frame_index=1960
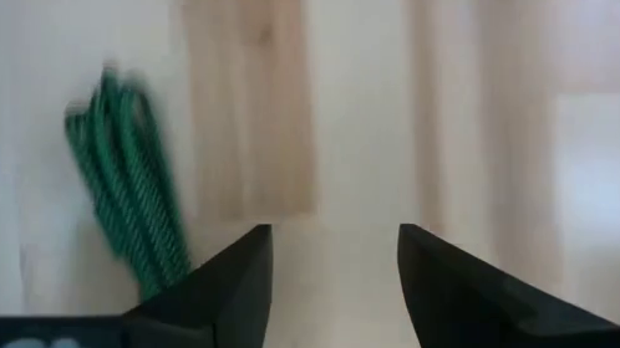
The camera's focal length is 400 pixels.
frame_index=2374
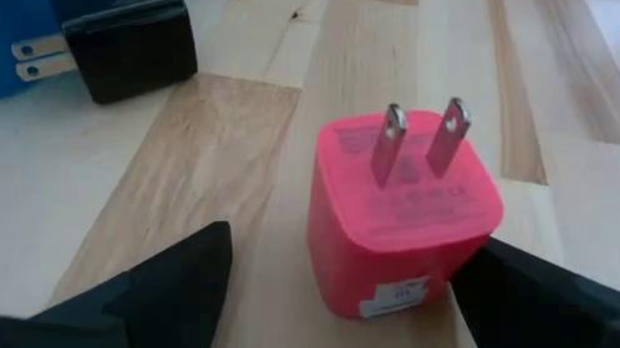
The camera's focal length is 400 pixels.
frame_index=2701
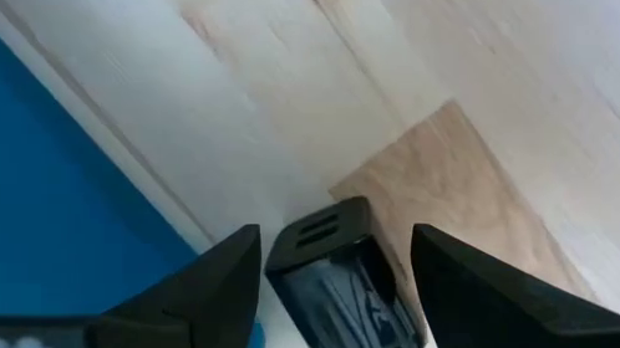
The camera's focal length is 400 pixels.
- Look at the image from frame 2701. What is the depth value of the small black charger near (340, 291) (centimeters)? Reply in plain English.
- The small black charger near (340, 291) sits about 10.1 cm away.
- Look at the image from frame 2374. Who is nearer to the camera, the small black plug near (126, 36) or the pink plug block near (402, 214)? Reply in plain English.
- Closer: the pink plug block
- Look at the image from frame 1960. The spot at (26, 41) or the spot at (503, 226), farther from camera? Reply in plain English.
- The spot at (503, 226) is the farther one.
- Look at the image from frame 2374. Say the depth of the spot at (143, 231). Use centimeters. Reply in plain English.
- Close to 10.5 cm.
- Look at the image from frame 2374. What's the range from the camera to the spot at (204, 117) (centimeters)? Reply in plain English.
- The spot at (204, 117) sits about 13.1 cm away.
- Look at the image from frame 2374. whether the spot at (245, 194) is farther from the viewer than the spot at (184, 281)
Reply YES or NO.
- YES
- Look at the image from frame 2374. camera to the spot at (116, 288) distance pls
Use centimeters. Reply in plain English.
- About 6.8 cm.
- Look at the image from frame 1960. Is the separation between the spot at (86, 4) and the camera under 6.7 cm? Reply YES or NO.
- NO
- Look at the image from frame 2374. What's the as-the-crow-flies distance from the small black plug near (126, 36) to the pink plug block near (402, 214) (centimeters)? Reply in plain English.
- Estimated: 10.3 cm.
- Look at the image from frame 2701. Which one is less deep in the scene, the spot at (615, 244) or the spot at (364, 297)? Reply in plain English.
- Going with the spot at (364, 297).
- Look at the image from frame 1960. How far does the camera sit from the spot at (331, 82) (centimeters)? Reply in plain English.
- About 13.1 cm.
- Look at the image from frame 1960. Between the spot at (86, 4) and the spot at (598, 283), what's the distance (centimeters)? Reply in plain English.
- Close to 19.5 cm.
